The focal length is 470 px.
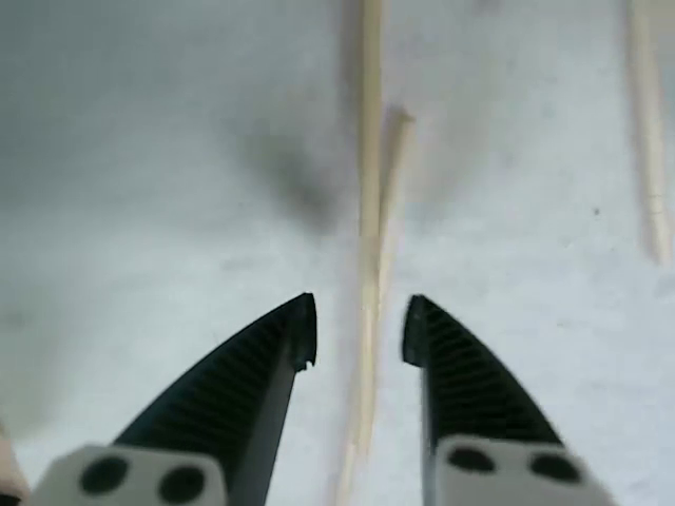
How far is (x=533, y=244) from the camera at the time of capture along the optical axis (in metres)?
0.153

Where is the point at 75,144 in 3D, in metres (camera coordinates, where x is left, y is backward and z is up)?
(0.070, -0.123, 0.028)

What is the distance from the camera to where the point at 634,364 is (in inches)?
7.00

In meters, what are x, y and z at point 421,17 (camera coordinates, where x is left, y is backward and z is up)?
(-0.019, -0.122, 0.060)

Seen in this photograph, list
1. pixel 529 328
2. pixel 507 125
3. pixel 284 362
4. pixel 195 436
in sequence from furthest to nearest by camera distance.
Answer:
pixel 529 328 → pixel 507 125 → pixel 284 362 → pixel 195 436

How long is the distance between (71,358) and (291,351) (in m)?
0.078

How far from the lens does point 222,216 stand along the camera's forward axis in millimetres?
136

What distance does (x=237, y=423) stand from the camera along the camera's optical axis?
0.088 metres

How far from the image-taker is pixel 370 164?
5.34 inches

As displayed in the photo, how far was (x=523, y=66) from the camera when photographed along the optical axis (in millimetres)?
130

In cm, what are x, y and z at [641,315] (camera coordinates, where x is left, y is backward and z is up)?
(-10.5, -16.9, -2.2)

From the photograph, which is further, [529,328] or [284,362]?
[529,328]

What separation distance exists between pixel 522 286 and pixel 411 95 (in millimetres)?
74

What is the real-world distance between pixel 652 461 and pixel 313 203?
7.21 inches

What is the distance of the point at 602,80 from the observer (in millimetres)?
134

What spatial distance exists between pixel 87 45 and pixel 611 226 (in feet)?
0.520

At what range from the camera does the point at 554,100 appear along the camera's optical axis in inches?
5.32

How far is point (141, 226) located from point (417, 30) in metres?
0.091

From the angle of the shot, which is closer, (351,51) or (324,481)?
(351,51)

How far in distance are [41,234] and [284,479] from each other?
0.118 meters

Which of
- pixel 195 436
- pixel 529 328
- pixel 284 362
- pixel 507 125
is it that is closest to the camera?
pixel 195 436

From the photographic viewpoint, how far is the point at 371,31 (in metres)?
0.122
